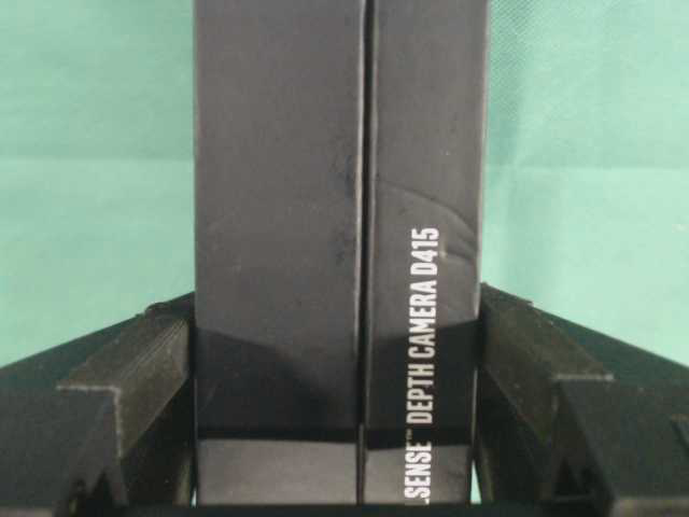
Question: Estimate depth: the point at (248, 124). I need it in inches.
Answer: 4.6 in

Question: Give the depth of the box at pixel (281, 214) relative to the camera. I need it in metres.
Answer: 0.119 m

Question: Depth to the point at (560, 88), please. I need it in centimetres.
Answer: 25.4 cm

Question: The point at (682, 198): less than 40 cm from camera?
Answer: yes

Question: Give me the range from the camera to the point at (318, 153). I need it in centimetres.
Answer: 11.8 cm

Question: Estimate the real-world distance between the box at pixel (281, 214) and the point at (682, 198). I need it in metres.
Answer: 0.204 m

